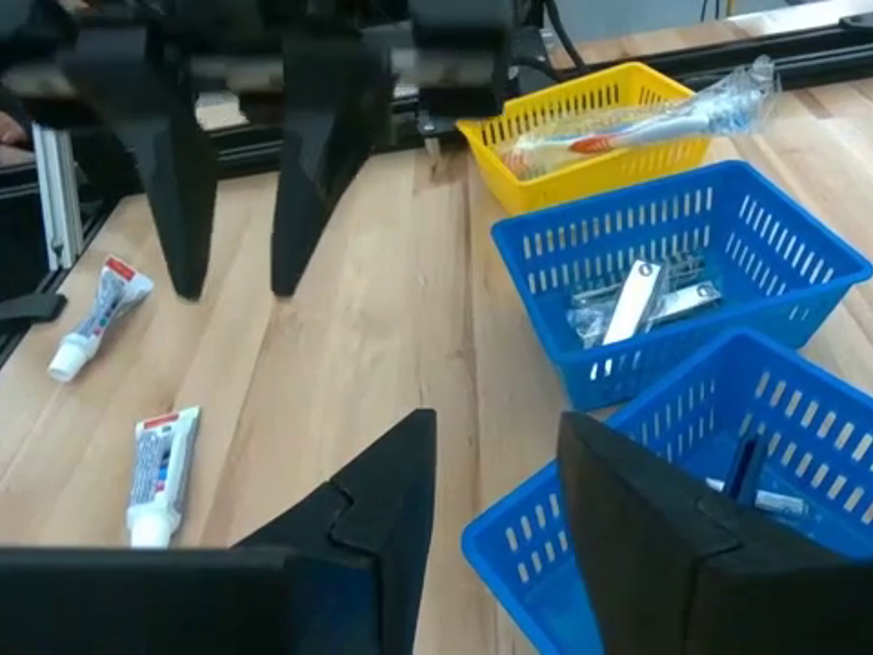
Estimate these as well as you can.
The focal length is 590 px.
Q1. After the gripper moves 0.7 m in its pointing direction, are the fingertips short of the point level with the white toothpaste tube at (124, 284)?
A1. No

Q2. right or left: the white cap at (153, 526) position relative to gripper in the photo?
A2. Left

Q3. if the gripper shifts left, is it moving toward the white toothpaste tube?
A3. Yes

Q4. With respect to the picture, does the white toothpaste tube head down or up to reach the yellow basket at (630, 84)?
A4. Up

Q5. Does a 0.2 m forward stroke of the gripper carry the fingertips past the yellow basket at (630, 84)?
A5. No

